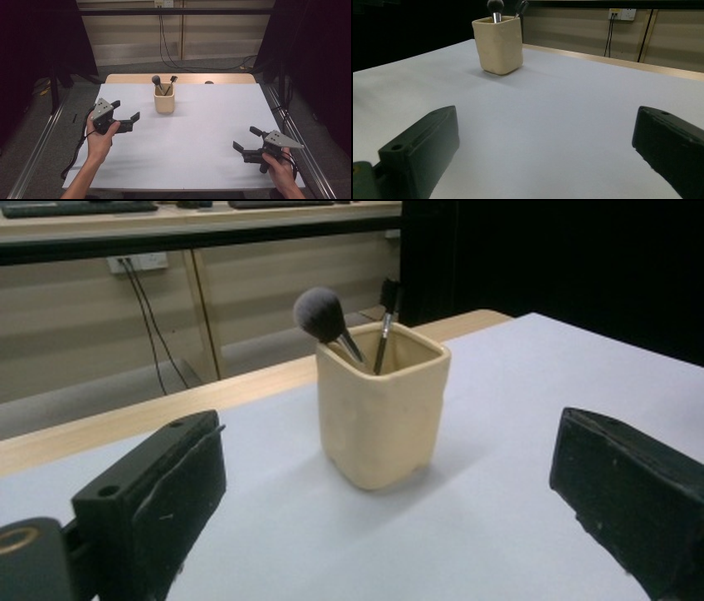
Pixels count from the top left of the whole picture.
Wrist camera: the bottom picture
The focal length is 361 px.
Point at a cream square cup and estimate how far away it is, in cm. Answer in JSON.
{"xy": [382, 415], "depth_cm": 24.2}
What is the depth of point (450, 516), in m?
0.272
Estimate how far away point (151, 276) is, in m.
1.194
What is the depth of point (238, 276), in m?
1.379
